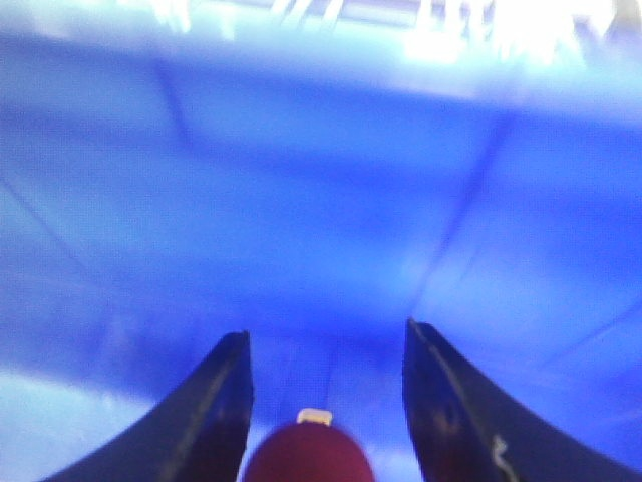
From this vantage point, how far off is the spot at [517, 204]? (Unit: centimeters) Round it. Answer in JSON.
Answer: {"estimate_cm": 12}
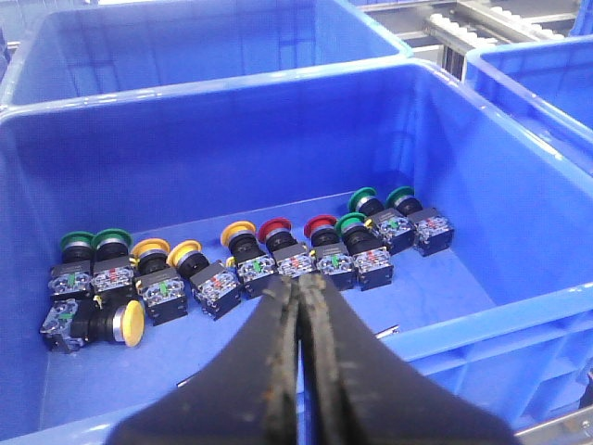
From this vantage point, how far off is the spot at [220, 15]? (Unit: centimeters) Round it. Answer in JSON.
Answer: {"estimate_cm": 70}
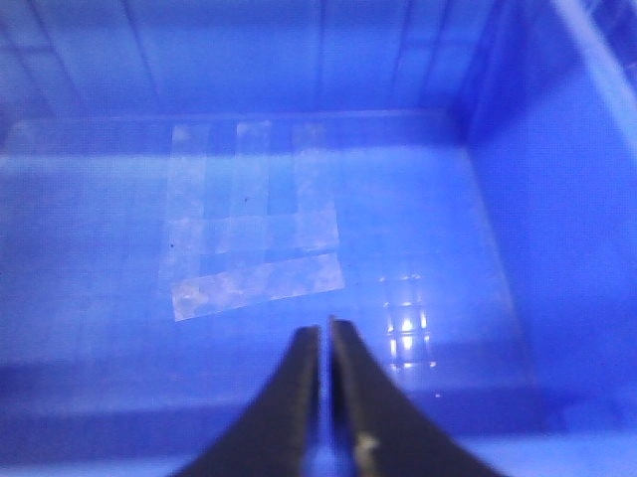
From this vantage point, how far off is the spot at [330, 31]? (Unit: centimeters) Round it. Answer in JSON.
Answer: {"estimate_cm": 37}
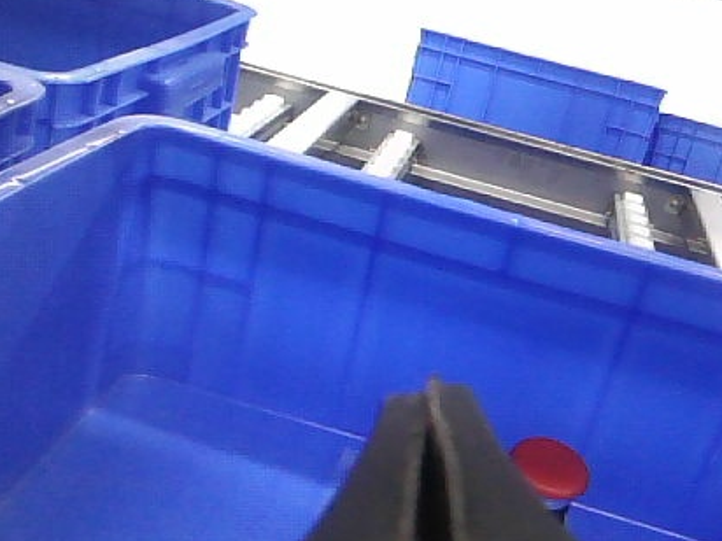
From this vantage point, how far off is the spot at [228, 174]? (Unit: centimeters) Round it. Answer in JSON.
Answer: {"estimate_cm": 46}
